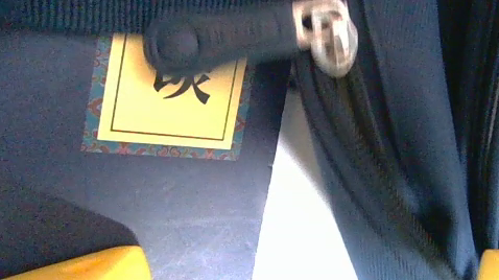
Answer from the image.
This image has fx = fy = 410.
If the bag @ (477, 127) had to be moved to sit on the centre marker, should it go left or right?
Left

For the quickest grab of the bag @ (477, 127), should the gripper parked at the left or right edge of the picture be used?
Right

